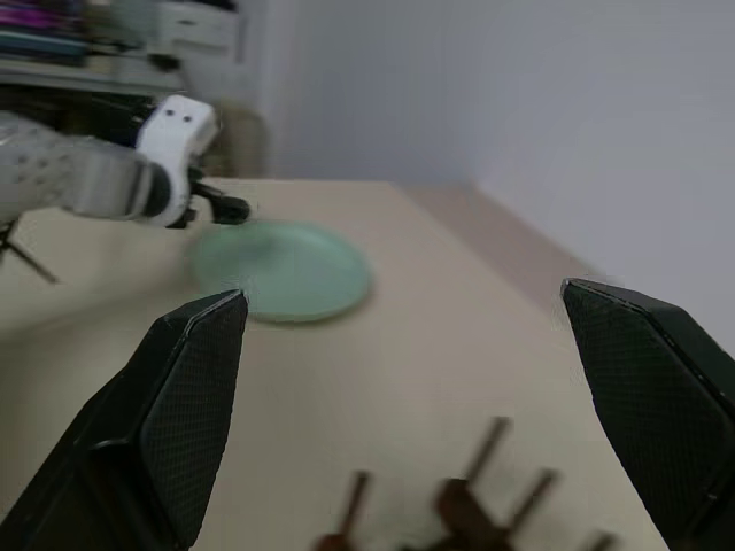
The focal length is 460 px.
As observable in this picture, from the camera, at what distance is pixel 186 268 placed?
473 millimetres

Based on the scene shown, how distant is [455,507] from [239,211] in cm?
38.5

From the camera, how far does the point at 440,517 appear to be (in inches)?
11.74

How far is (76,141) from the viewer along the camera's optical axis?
31.7 cm

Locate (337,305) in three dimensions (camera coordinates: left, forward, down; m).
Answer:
(0.026, 0.481, 0.033)

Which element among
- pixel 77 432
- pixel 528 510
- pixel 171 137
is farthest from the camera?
pixel 171 137

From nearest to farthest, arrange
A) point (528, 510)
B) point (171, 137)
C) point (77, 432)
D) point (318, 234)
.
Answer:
point (77, 432) → point (528, 510) → point (171, 137) → point (318, 234)

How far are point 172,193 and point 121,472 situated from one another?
376mm

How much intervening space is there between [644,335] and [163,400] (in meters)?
0.075

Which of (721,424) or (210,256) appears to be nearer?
(721,424)

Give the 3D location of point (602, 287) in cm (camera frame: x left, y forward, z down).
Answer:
(-4.9, 9.1, 0.3)

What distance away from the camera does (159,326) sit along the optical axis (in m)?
0.074

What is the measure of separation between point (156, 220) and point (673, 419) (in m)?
0.411

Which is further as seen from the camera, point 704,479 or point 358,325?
point 358,325

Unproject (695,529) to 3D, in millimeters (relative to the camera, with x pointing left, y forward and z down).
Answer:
(-48, 64, 37)

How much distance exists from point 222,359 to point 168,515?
0.028 m

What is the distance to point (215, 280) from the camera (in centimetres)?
46.7

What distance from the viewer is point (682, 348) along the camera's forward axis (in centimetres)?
6.8

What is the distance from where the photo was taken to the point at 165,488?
0.063 metres

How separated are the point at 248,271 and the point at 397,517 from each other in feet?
0.994

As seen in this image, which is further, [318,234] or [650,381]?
[318,234]

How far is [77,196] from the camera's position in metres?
0.321

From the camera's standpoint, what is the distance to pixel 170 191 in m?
0.392
